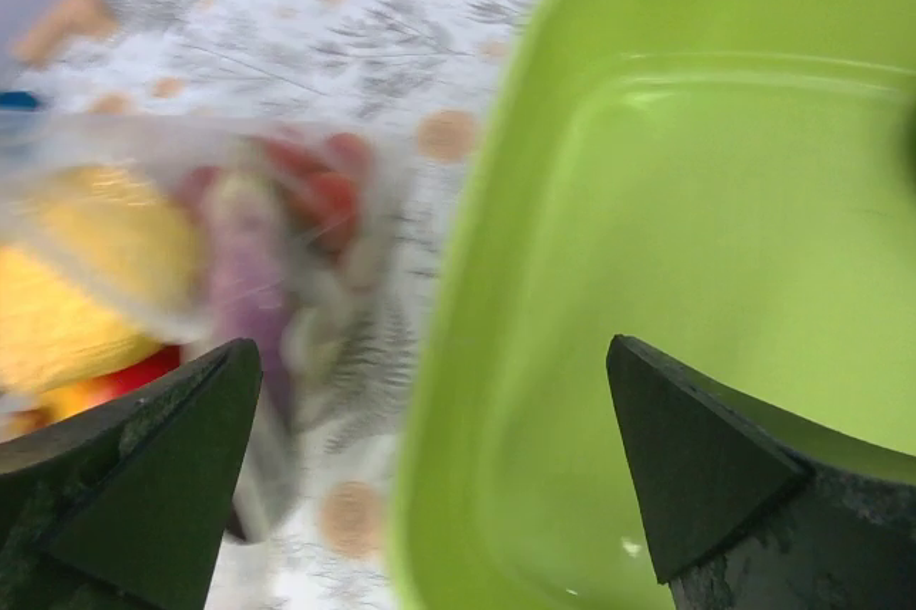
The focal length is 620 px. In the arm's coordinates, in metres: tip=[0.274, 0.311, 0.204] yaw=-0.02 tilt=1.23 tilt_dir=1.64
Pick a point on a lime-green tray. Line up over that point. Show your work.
Lime-green tray: pixel (694, 215)
Where the gripper would land: (529, 430)
Gap right in the image: about 0.098 m
Gap up in the image: about 0.114 m
Image right, in the arm's axes = (cos(yaw), sin(yaw)) = (cos(-0.02), sin(-0.02)) = (1.000, -0.020)
Image up, in the arm's axes = (-sin(yaw), cos(yaw)) = (0.020, 1.000)
Move = gap right * image right + gap up * image up = 0.098 * (1.000, -0.020) + 0.114 * (0.020, 1.000) = (0.100, 0.112) m
New position = tip + move = (0.274, 0.311) + (0.100, 0.112) = (0.374, 0.423) m
Length of the move = sqrt(0.100^2 + 0.112^2) = 0.150 m
Already lined up (within 0.02 m)? 0.150 >= 0.02, so no
